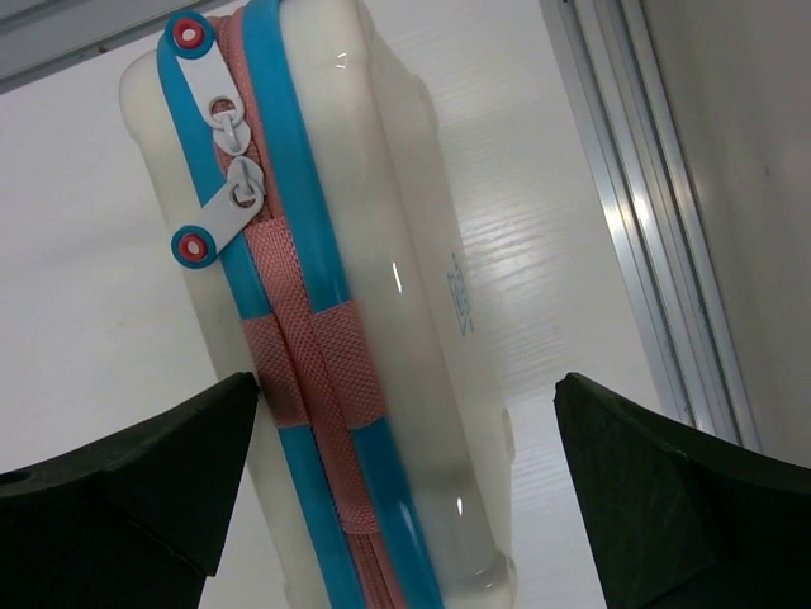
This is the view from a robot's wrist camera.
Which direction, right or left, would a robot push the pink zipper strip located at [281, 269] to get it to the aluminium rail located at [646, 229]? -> Right
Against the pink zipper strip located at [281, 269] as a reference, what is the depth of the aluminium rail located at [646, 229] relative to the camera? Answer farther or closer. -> Farther
